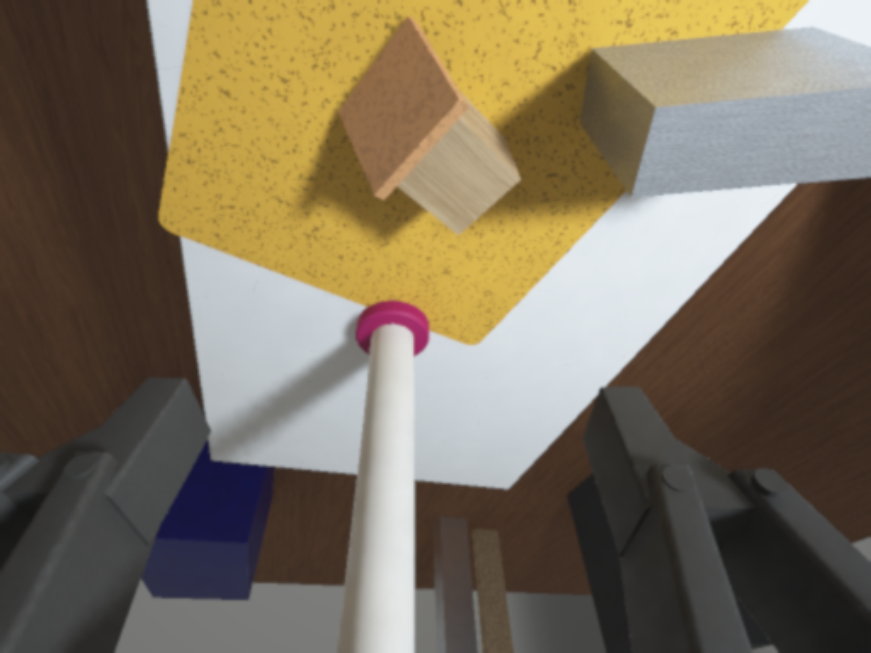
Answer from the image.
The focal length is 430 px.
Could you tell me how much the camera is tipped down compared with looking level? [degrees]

44

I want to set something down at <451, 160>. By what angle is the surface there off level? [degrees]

0

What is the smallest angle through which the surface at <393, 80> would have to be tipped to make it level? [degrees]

62

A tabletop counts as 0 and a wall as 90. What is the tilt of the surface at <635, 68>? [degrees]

90

